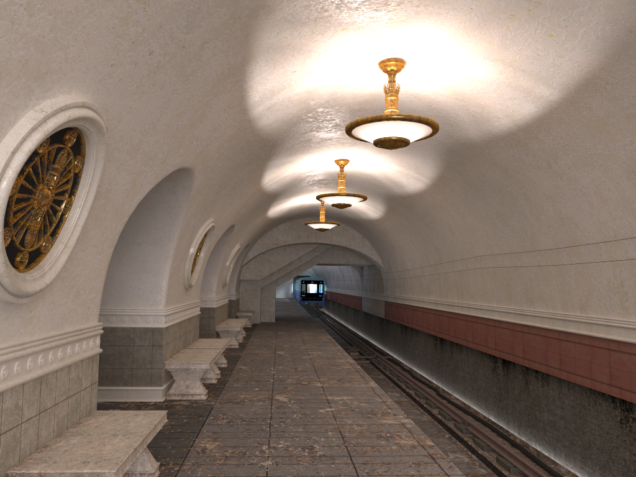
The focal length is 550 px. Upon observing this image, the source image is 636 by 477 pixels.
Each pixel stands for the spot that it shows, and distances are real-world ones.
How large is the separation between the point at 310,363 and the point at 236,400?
367 cm

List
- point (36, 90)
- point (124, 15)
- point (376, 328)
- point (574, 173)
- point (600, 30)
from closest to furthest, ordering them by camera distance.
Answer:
point (36, 90)
point (124, 15)
point (600, 30)
point (574, 173)
point (376, 328)

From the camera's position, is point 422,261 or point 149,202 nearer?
point 149,202

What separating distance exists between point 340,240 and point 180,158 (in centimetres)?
1498

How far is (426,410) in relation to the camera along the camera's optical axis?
1187cm

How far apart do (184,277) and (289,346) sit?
224 inches

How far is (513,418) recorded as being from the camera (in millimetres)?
9657

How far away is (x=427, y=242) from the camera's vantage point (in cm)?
1365

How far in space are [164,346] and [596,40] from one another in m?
6.09

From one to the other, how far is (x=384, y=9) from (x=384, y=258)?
15.2 metres

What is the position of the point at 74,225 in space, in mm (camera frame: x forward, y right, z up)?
(3634, -1608, 84)

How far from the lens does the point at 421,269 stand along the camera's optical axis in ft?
50.0

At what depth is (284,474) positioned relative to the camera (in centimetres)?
461

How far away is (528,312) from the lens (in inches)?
349

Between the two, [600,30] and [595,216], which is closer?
[600,30]

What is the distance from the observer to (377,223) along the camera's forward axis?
55.0ft

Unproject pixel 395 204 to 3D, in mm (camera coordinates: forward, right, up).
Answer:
(13428, 1885, 840)

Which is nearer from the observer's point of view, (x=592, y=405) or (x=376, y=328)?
(x=592, y=405)

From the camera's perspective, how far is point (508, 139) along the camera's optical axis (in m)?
7.06

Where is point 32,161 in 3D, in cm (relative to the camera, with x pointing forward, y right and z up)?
(293, -152, 41)

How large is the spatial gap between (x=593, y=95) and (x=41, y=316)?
5.10m

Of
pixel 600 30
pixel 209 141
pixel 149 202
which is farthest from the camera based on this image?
pixel 149 202

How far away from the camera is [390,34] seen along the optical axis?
17.4 ft
